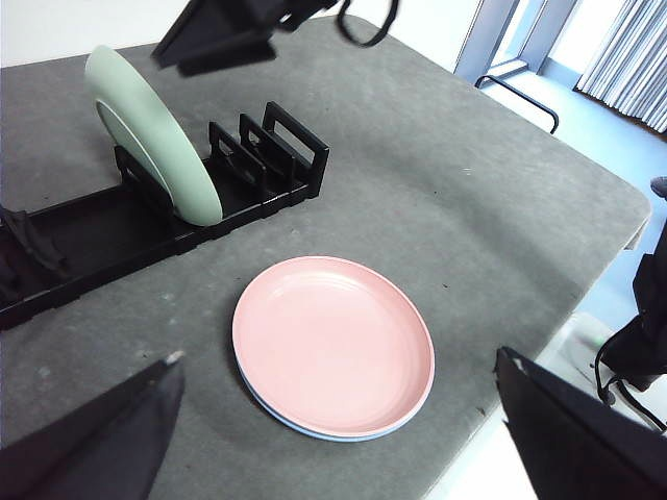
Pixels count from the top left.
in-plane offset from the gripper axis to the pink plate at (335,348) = Left: 0.8 cm, then down: 19.1 cm.
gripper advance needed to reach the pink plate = 31.2 cm.
